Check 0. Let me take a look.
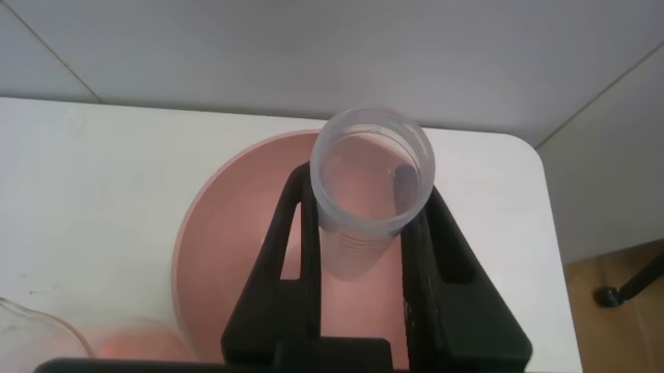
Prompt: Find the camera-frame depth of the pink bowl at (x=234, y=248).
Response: 0.215 m.

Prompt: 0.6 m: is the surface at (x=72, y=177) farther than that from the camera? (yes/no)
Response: No.

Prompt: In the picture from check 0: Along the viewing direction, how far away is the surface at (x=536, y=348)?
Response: 0.226 m.

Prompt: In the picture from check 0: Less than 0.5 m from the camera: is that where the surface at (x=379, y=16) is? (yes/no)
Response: Yes.

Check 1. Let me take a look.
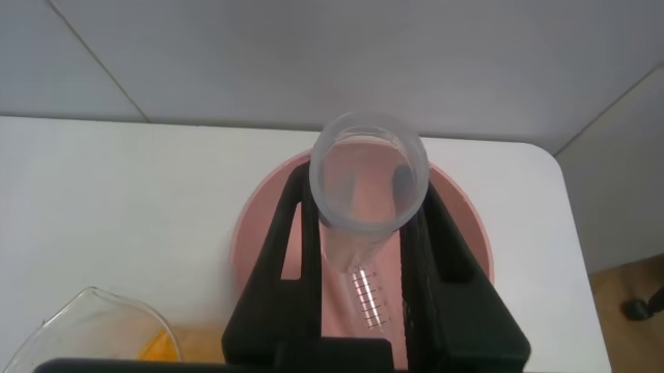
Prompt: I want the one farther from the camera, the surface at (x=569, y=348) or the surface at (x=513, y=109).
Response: The surface at (x=513, y=109).

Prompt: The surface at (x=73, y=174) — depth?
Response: 0.301 m.

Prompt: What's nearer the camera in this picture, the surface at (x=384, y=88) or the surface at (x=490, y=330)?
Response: The surface at (x=490, y=330).

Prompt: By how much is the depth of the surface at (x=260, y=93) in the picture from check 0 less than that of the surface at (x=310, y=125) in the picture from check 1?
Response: 0.044 m.

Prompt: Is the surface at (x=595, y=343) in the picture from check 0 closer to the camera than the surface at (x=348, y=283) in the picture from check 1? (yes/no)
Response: No.

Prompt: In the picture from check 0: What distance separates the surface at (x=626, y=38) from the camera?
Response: 0.202 m.

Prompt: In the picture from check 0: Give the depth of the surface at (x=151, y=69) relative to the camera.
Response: 0.250 m.

